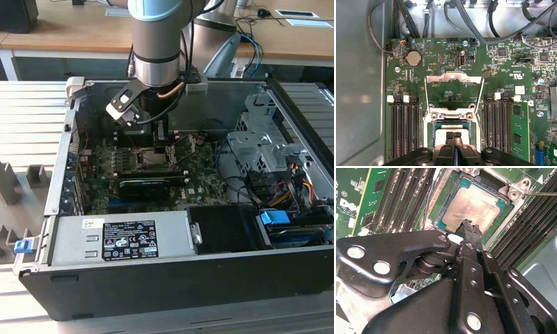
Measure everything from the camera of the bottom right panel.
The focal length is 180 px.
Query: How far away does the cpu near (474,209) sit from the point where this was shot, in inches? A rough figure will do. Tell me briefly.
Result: Measured from the camera, the cpu near (474,209) is 6 in away.
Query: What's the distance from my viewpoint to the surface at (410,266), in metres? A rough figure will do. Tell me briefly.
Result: From where the picture was taken, the surface at (410,266) is about 0.10 m away.
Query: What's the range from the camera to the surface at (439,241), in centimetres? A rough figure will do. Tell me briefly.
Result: The depth of the surface at (439,241) is 11 cm.
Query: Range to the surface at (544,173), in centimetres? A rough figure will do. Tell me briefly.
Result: The surface at (544,173) sits 14 cm from the camera.
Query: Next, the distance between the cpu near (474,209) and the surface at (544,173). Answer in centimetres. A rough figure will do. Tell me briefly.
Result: Between the cpu near (474,209) and the surface at (544,173), the distance is 7 cm.
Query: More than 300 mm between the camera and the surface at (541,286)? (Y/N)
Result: N
